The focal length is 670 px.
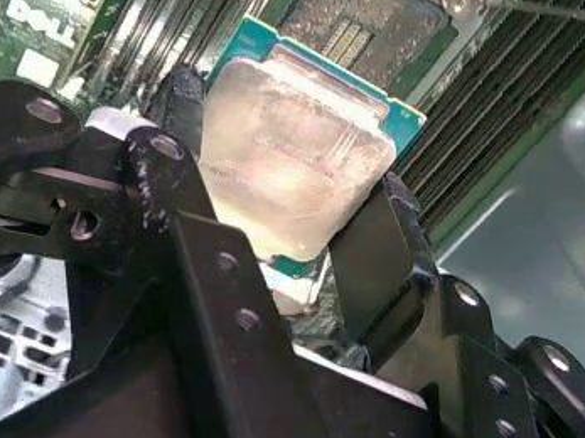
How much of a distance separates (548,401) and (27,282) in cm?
27.0

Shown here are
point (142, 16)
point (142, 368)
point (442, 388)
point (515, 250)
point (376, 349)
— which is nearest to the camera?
point (142, 368)

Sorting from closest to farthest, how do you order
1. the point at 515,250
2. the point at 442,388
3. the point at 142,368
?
the point at 142,368
the point at 442,388
the point at 515,250

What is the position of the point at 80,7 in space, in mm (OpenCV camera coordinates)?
(-77, -77, 234)

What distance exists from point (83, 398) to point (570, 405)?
7.7 cm

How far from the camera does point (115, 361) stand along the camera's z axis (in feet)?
0.243

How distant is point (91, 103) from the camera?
0.255 metres

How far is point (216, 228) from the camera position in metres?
0.092

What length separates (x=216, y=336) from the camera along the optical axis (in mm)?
73

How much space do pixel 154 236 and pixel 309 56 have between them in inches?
2.47

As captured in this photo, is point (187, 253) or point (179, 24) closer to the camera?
point (187, 253)

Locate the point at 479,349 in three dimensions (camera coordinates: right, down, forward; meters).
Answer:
(0.028, 0.020, 0.104)

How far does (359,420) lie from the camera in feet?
0.281

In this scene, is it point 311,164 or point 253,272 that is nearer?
point 253,272

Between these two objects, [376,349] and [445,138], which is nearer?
[376,349]

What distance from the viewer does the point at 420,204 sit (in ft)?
0.949

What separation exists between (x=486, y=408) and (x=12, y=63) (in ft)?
0.724

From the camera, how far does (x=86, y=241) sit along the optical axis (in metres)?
0.104

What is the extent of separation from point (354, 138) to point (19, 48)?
16.0cm

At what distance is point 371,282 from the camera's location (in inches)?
5.46

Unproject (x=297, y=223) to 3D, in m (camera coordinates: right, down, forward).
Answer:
(0.001, 0.001, 0.152)

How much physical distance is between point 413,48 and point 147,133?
0.159m

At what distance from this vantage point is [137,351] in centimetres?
7.6
